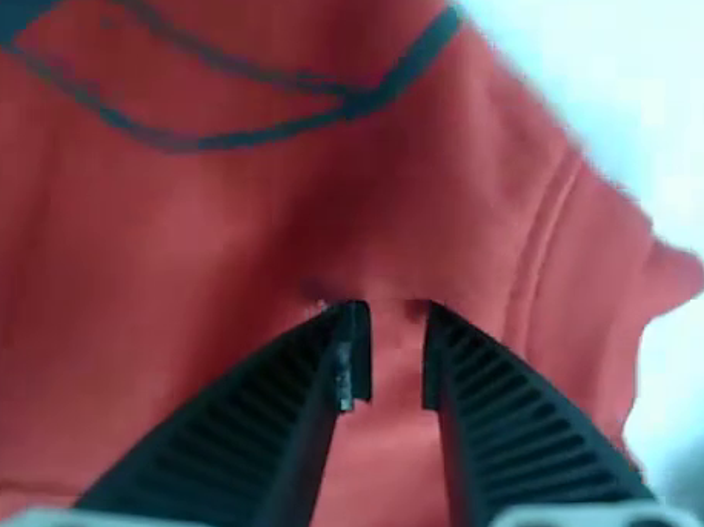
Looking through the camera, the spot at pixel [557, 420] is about 0.098 m away.
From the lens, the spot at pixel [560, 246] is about 0.145 m away.
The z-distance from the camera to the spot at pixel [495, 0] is 0.138 m.
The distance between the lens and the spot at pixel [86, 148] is 0.127 m.
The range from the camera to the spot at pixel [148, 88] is 0.126 m.
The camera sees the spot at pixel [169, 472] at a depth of 0.091 m.
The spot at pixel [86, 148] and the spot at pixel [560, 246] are 0.095 m apart.
